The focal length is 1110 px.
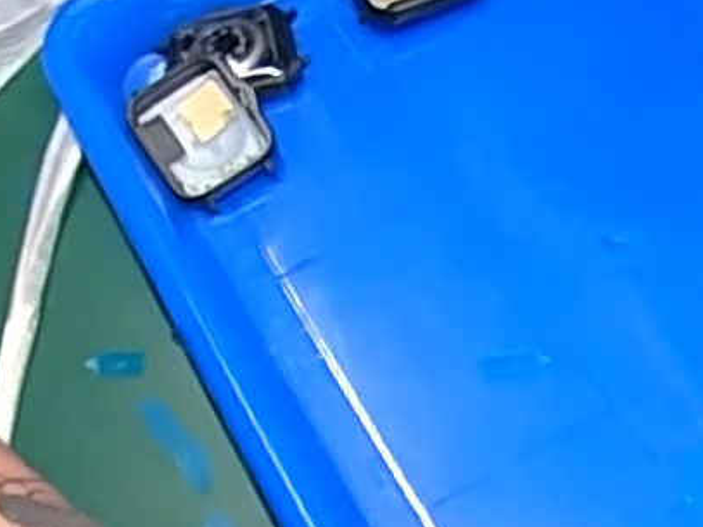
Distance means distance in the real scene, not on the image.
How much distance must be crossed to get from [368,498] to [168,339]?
0.084m

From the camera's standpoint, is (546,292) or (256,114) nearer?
(546,292)

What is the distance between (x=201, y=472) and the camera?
317mm

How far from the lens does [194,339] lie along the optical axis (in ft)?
1.108

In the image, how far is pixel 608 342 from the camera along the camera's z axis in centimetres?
31.5

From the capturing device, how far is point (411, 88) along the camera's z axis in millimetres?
376

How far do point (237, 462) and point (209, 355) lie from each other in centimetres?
3.6

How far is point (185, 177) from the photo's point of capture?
0.361 metres

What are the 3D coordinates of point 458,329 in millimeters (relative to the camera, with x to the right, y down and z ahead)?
(32, 19, 326)

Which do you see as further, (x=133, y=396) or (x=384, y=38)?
(x=384, y=38)

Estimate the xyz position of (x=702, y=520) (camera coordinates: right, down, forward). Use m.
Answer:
(0.092, 0.068, 0.286)

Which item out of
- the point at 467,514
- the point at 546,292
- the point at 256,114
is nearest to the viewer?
the point at 467,514

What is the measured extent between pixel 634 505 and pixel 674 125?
12.7 centimetres

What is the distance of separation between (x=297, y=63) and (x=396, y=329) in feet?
0.343

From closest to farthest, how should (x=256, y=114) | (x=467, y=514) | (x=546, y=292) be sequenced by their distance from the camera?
(x=467, y=514) < (x=546, y=292) < (x=256, y=114)

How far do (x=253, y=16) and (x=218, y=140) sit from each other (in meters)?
0.050

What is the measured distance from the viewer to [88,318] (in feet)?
1.145

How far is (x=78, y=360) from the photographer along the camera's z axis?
34.1 centimetres

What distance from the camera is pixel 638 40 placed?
0.368 metres

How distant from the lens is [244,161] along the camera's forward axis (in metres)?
0.361

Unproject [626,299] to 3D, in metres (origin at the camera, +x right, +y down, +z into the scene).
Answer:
(0.080, 0.011, 0.323)

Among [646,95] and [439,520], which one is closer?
[439,520]
